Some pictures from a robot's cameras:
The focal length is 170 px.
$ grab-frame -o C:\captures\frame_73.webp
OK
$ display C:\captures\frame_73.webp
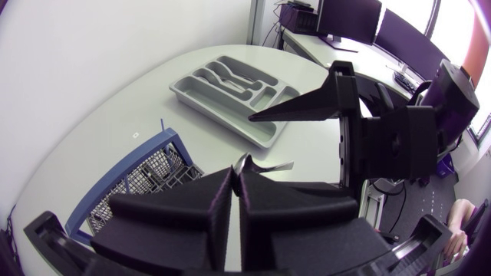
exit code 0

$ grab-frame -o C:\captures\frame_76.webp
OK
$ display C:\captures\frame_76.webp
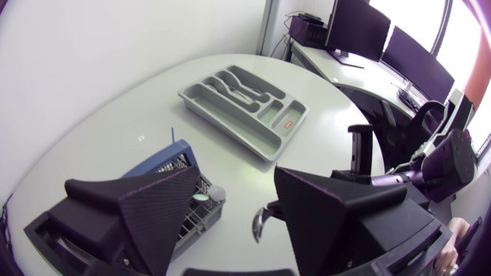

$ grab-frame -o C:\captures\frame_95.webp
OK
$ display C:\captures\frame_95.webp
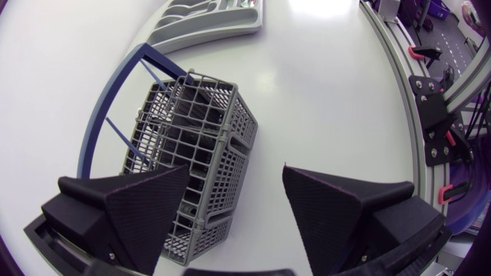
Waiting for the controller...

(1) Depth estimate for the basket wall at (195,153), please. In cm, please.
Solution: About 17.6 cm.
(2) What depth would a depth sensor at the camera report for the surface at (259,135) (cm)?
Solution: Roughly 28.7 cm.
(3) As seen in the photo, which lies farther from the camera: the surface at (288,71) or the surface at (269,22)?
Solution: The surface at (269,22) is further.
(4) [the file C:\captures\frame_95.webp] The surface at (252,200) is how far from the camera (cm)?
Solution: Approximately 25.5 cm.
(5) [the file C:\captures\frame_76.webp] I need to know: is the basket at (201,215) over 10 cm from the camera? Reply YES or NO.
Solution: YES
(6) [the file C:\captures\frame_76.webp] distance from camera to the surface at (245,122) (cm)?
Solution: The depth is 51.8 cm.
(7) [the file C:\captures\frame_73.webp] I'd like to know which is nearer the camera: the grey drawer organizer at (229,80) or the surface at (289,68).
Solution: That's the grey drawer organizer at (229,80).
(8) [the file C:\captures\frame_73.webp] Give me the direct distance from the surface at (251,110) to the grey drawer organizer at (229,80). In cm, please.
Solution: They're about 20.0 cm apart.
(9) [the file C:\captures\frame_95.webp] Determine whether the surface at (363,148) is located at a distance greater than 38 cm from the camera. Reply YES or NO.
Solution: NO
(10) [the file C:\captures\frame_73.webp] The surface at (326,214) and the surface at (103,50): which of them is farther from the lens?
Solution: The surface at (103,50) is the farther one.
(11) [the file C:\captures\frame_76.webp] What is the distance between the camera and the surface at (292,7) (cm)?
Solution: It's 144.7 cm away.
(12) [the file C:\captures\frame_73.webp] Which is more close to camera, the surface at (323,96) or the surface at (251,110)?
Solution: The closer one is the surface at (323,96).
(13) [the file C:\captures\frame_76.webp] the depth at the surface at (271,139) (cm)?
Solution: Around 48.7 cm.
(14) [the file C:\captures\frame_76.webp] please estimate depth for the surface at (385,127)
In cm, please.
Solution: Estimated at 82.8 cm.
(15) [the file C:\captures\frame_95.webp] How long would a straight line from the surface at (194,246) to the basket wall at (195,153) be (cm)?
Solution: Roughly 10.3 cm in a straight line.
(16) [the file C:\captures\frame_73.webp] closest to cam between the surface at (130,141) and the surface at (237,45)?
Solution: The surface at (130,141) is in front.
